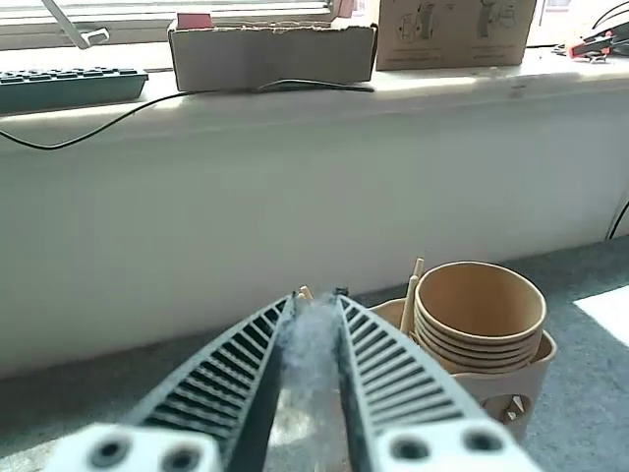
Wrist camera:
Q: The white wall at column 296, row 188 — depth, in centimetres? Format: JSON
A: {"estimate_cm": 49.1}
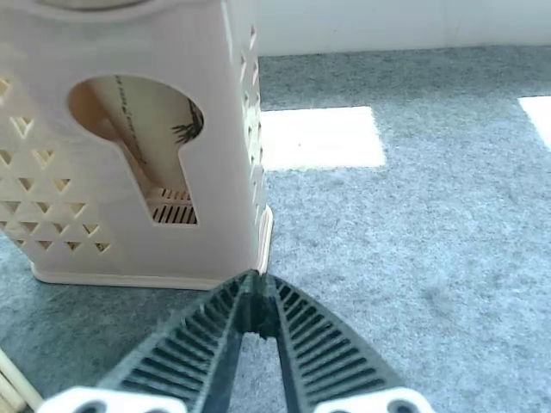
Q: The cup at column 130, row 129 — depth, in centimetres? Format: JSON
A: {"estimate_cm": 15.1}
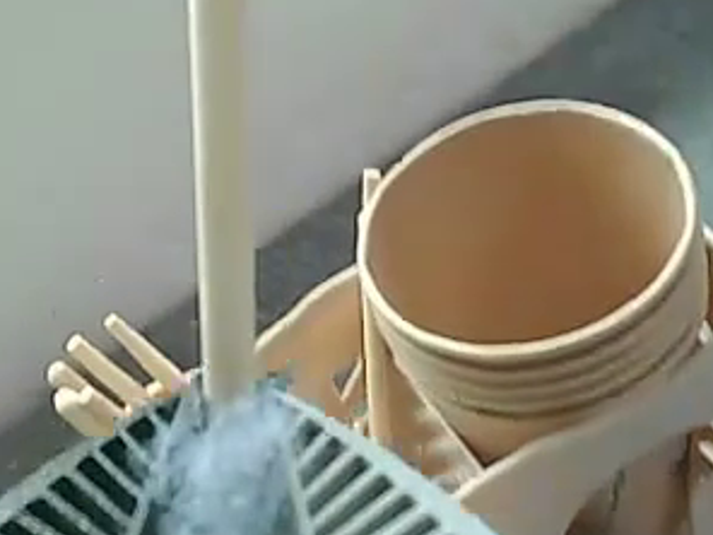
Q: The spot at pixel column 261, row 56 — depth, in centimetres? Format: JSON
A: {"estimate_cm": 50.8}
